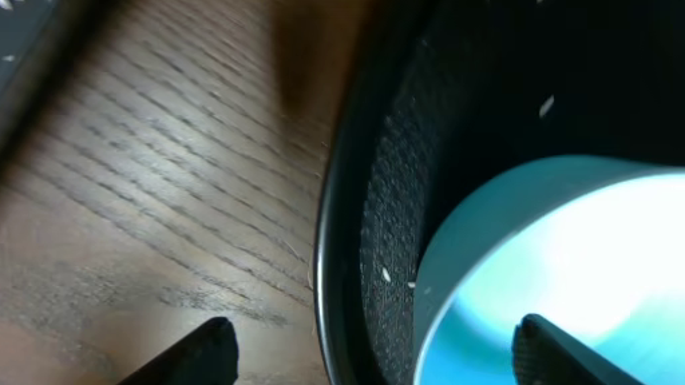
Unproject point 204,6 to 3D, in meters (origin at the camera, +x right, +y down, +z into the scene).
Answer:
(-0.038, -0.051, 0.121)

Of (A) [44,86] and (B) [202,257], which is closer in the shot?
(A) [44,86]

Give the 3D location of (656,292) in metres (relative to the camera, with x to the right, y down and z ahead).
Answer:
(0.112, 0.036, 0.146)

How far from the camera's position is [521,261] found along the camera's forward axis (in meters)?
0.140

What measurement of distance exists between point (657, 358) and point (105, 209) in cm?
19.6

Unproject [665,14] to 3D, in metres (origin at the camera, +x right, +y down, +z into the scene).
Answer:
(0.102, -0.056, 0.127)

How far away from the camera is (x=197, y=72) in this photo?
0.128 meters

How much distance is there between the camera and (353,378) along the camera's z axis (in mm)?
161

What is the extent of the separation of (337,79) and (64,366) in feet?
0.469

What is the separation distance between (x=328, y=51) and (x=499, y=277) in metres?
0.092

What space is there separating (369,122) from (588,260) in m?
0.088

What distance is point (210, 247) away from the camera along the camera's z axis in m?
0.151

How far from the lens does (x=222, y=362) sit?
9.0cm

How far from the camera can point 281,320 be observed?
0.542ft

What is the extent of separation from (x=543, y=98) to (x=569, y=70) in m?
0.012

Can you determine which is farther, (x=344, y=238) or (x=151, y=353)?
(x=151, y=353)

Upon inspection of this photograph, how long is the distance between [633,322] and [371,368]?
0.100 m

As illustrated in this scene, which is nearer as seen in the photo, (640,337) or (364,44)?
(364,44)

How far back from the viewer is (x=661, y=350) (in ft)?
0.481

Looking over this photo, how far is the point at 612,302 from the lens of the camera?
0.150 m

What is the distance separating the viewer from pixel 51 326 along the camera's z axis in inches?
6.24
